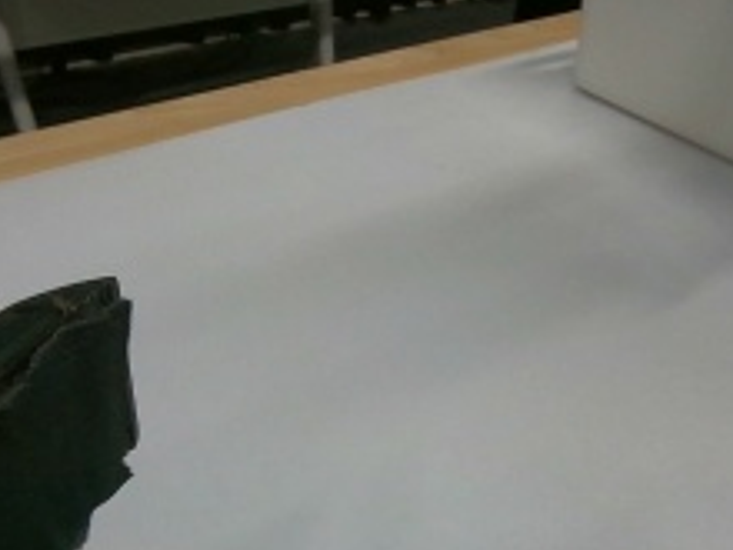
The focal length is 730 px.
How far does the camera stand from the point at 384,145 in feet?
1.40

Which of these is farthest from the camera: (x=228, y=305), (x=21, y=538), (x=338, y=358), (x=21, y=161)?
(x=21, y=161)

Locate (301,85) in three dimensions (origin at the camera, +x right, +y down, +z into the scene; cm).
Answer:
(-4.8, -14.2, 54.9)

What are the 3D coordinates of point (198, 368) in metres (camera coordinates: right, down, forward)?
(-0.063, 0.035, 0.280)

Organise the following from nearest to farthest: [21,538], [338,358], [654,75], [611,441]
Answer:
[21,538] < [611,441] < [338,358] < [654,75]

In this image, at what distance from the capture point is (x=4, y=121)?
72.18 inches

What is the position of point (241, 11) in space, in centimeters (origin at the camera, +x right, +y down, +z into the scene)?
(-30.4, -64.7, 181.3)

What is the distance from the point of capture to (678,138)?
1.408ft

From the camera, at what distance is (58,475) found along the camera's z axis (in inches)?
2.93

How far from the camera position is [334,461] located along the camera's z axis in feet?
0.80

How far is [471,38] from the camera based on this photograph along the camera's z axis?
0.64 metres

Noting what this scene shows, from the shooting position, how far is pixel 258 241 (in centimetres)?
34.7

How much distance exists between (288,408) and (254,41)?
2183 millimetres

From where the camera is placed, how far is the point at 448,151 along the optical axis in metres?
0.42

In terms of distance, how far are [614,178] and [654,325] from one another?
0.405ft

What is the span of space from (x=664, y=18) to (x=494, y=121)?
0.374 ft

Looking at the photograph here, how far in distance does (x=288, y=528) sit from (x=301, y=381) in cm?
6.2

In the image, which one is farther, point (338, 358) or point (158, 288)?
point (158, 288)

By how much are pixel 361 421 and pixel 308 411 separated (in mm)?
20

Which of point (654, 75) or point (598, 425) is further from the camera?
point (654, 75)

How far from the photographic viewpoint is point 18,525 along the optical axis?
0.07 meters

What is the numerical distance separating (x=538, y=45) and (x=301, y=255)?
1.243 ft
